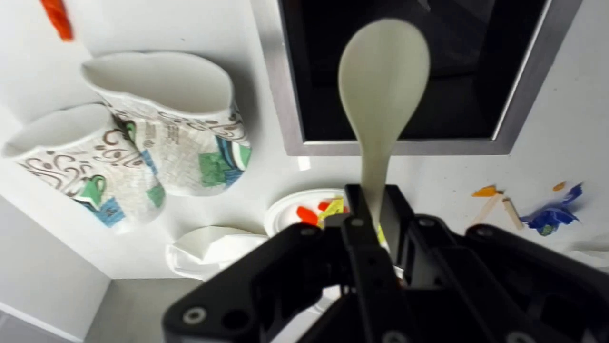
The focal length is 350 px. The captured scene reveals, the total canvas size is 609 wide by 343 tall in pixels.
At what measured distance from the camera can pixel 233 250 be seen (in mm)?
442

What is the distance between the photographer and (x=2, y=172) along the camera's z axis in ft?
1.249

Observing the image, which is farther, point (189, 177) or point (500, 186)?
point (500, 186)

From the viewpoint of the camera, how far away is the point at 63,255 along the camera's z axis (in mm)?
509

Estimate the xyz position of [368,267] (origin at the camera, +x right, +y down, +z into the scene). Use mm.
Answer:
(17, 26, 96)

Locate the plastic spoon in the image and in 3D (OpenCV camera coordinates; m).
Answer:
(384, 71), at (0.034, -0.045, 0.155)

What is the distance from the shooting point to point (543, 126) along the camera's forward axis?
10.37 inches

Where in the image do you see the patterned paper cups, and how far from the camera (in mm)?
(185, 137), 274 mm

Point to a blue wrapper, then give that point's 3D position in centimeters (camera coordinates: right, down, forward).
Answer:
(552, 215), at (23.6, 4.0, 33.7)

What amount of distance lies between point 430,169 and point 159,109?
0.743 feet

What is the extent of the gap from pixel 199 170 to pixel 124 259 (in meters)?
0.338

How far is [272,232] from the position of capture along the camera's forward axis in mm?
394

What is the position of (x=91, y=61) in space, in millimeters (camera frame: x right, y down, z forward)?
(-150, -78, 242)

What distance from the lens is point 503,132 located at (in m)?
0.271

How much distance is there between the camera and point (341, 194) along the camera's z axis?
32.6 cm

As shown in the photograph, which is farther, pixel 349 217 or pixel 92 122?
pixel 92 122

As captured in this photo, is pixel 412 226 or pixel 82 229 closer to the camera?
pixel 412 226

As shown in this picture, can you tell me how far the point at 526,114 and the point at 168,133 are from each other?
0.270 metres

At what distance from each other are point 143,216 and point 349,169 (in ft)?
0.636

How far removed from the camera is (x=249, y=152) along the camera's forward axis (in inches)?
10.90
